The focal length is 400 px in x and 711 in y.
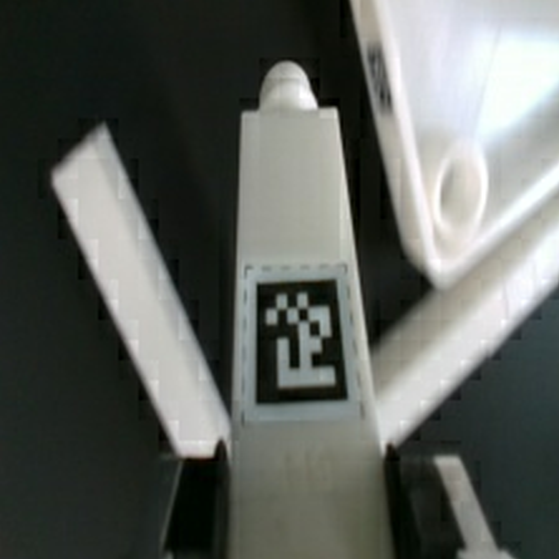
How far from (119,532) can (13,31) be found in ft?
0.556

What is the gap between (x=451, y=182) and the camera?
230 mm

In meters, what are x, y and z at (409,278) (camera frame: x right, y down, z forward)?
(0.084, 0.000, 0.257)

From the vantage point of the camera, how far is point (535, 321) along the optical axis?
0.915 feet

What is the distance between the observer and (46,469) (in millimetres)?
235

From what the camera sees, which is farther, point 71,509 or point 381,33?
point 71,509

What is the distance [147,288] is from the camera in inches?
8.18

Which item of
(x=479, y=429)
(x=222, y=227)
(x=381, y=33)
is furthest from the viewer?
(x=479, y=429)

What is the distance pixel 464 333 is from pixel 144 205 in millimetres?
189

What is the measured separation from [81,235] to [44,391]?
0.068 metres

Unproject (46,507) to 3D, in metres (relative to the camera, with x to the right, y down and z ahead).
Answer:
(-0.139, 0.076, 0.240)

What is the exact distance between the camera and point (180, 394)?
21.9 cm

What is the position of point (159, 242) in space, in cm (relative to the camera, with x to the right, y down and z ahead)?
(-6.7, -1.2, 22.4)

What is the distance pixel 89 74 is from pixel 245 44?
0.080 meters

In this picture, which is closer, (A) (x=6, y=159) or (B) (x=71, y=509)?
(A) (x=6, y=159)

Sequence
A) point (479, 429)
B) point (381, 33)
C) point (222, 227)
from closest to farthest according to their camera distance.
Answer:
point (381, 33) < point (222, 227) < point (479, 429)

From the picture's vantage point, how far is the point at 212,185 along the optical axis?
22.4 centimetres

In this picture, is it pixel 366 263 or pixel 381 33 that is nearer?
pixel 381 33

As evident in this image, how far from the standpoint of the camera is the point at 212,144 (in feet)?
0.723

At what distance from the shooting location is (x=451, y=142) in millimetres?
239

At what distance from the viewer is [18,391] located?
8.85 inches

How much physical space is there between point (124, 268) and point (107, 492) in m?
0.091

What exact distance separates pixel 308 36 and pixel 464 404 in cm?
18.0
